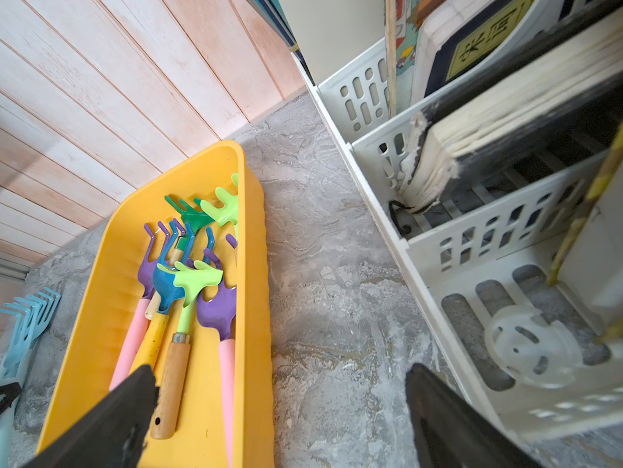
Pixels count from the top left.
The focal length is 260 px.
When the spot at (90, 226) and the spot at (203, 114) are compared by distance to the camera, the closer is the spot at (203, 114).
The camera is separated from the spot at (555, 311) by eighteen centimetres.
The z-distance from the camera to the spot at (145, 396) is eight centimetres.
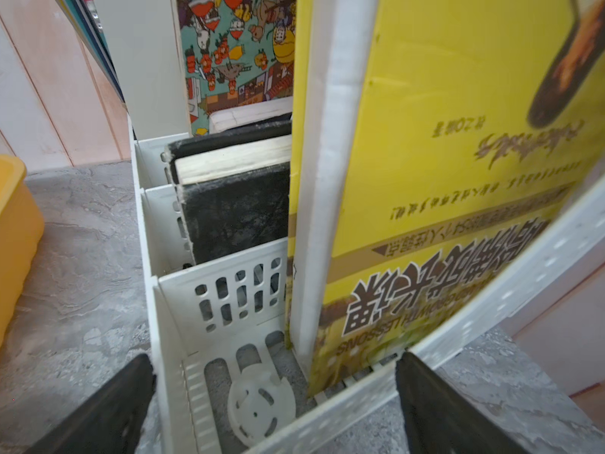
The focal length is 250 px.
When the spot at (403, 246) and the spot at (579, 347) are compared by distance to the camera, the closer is the spot at (403, 246).
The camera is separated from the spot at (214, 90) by sixteen centimetres.
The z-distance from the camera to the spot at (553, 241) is nine centimetres.
